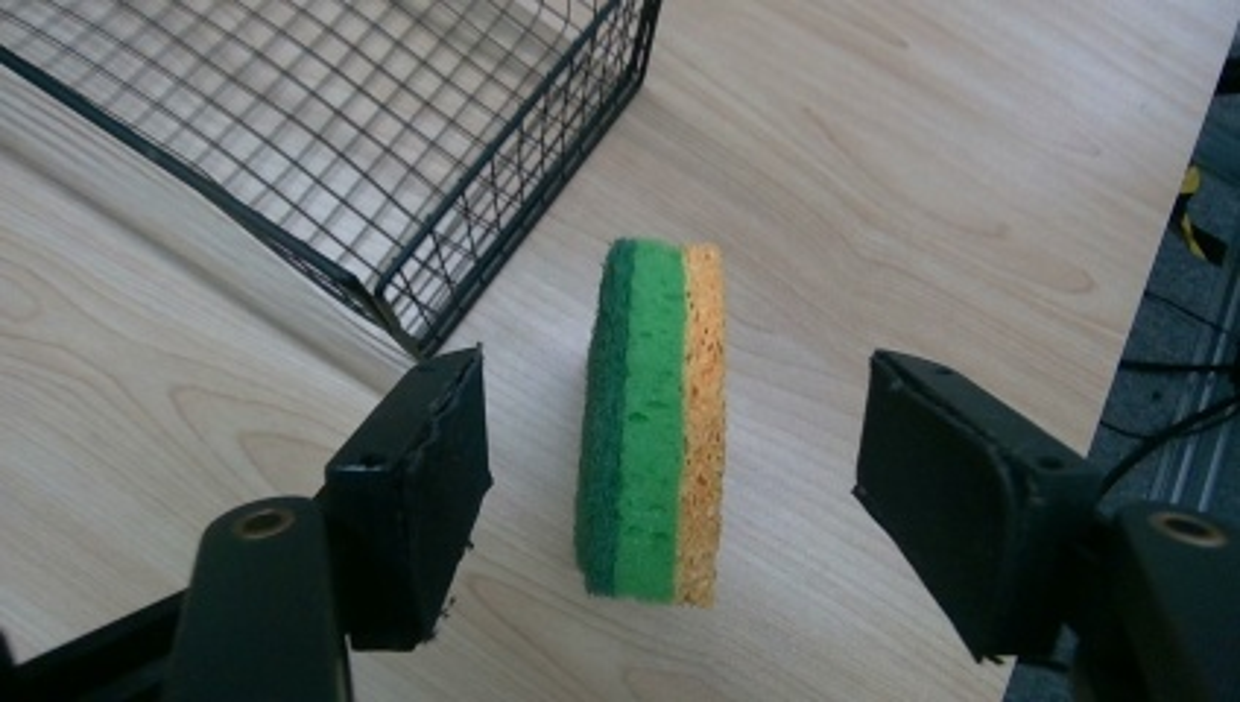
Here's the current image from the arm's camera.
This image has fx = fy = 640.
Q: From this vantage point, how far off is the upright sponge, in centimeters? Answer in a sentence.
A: Along the camera's viewing axis, the upright sponge is 12.4 cm out.
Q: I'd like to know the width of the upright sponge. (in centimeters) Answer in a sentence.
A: The estimated width of the upright sponge is 2.8 cm.
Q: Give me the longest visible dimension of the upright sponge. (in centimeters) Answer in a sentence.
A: The object referred to as the upright sponge is roughly 7.4 cm long.
